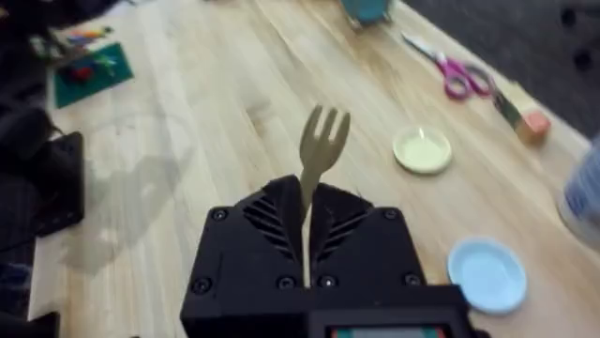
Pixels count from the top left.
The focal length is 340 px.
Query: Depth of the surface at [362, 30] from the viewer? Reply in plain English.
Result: From the viewpoint of this photo, the surface at [362, 30] is 690 millimeters away.
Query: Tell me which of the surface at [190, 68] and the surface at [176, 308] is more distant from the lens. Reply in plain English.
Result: Between the surface at [190, 68] and the surface at [176, 308], the greater distance from the camera belongs to the surface at [190, 68].
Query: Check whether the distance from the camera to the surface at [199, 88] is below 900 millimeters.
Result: Yes.
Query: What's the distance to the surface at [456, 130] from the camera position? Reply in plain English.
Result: From the lens, the surface at [456, 130] is about 510 millimeters away.
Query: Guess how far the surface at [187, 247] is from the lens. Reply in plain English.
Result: From the lens, the surface at [187, 247] is about 455 millimeters away.
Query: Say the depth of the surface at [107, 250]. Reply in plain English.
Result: The camera sees the surface at [107, 250] at a depth of 469 millimeters.
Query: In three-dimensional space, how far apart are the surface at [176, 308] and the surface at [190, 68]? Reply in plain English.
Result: The straight-line distance between the surface at [176, 308] and the surface at [190, 68] is 472 millimeters.
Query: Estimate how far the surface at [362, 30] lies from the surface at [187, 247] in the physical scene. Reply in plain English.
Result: A string stretched from the surface at [187, 247] to the surface at [362, 30] would measure 522 millimeters.
